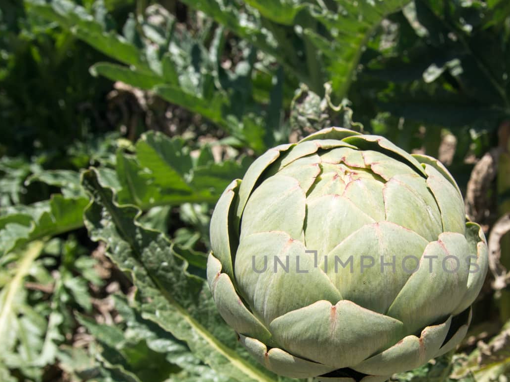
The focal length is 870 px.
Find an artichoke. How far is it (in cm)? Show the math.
Pixel: (345, 260)
Endpoints: (212, 241), (482, 277)
Size in pixels = sqrt((482 - 212)^2 + (277 - 241)^2) = 272 px
Physical size: about 9.6 cm
Depth = focal length * physical size / size in pixels = 870 * 9.6 / 272 = 30.7 cm
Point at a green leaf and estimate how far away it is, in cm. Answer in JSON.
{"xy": [190, 306], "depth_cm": 39.5}
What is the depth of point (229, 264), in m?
0.319
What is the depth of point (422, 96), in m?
0.490
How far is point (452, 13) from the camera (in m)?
0.471
